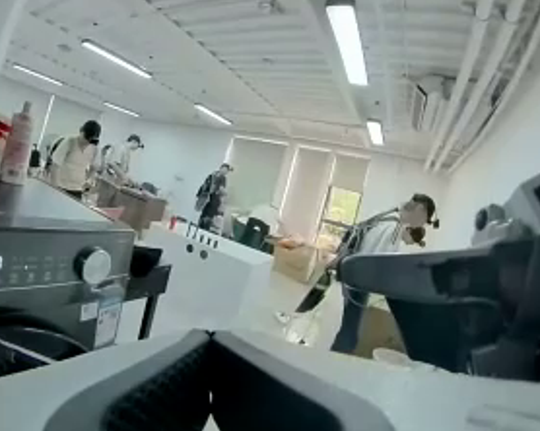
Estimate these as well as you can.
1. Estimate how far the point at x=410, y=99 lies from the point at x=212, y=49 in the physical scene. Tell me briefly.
approx 8.5 feet
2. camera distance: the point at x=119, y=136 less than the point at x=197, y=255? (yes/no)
no
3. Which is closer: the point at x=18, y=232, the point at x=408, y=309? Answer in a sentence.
The point at x=408, y=309 is closer.
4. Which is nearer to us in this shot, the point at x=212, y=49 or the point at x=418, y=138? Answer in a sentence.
That would be the point at x=212, y=49.
